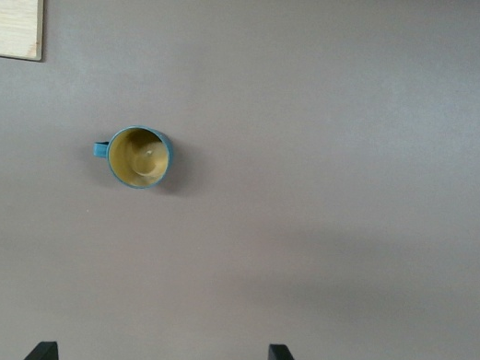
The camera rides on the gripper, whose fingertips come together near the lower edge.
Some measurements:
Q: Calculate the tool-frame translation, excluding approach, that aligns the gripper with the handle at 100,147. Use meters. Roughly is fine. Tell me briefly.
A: The gripper should go 0.11 m left and 0.12 m up.
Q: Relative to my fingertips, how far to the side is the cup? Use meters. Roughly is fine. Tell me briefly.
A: Roughly 0.06 m left for the cup.
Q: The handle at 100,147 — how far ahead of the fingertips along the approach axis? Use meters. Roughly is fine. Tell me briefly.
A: 0.34 m in the pointing direction.
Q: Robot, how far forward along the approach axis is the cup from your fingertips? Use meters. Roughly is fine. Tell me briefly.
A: It's 0.41 m.
